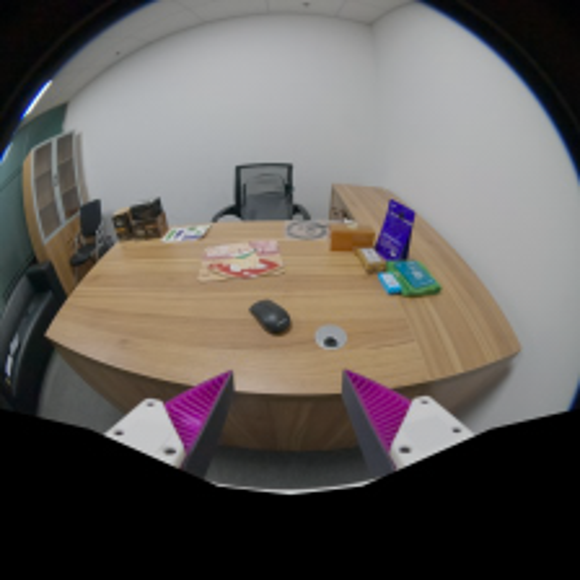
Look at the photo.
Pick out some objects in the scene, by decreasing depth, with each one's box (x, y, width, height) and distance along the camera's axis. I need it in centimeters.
1. black mesh office chair: [212, 163, 99, 60]; 143.1 cm
2. wooden desk organizer: [114, 207, 54, 34]; 81.0 cm
3. brown cardboard box: [329, 223, 46, 28]; 72.6 cm
4. red and beige paper: [199, 241, 86, 41]; 70.8 cm
5. purple snack bag: [375, 199, 39, 63]; 69.1 cm
6. blue small packet: [378, 272, 23, 23]; 59.6 cm
7. green snack package: [386, 262, 54, 36]; 59.0 cm
8. black computer mouse: [249, 300, 41, 34]; 48.3 cm

